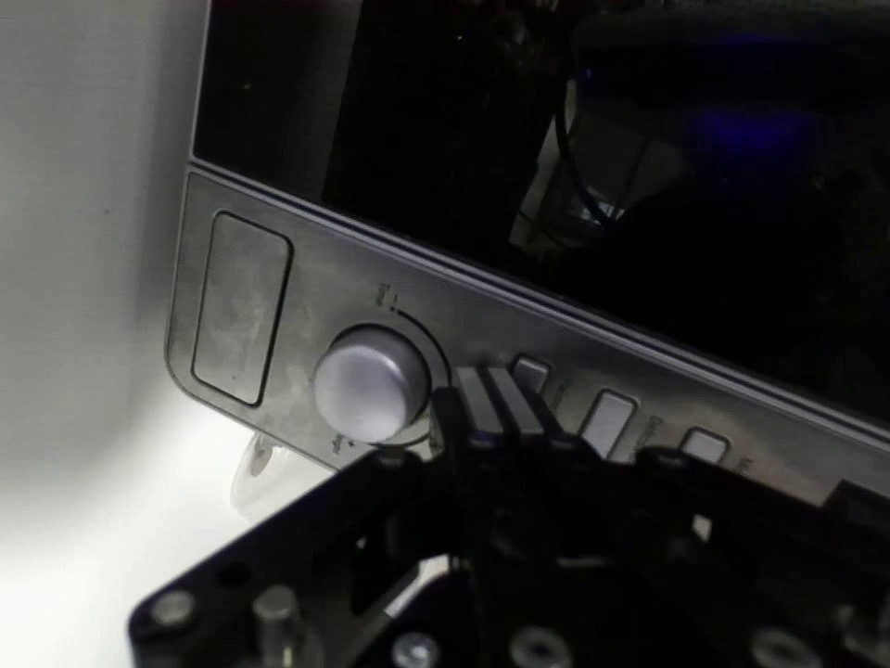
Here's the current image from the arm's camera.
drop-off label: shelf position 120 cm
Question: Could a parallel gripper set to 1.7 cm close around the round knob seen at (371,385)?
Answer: no

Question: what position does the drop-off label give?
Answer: the label gives a shelf position of 120 cm.

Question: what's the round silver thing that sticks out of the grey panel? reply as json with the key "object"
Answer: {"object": "knob"}

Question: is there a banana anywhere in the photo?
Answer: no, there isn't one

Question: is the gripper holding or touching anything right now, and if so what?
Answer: its closed fingers are right up by the appliance's control panel, but it doesn't look like they're holding anything.

